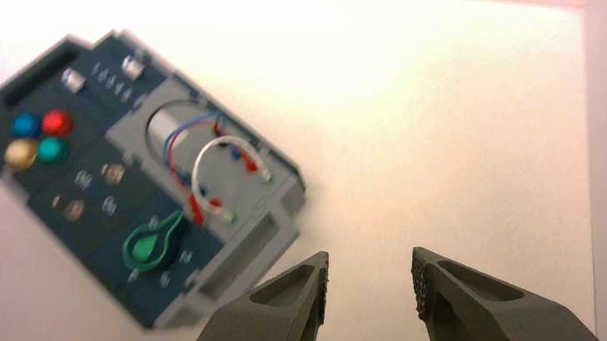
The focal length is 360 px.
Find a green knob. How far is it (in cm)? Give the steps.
Position in the image: (151, 245)
Edges: (148, 224), (165, 265)
Size in the image = sqrt((165 - 148)^2 + (265 - 224)^2) = 44 px
Real size: about 4.4 cm
Depth = focal length * real size / size in the image = 360 * 4.4 / 44 = 36.0 cm
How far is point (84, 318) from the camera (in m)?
0.42
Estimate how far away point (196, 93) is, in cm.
41.3
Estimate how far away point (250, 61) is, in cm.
52.8
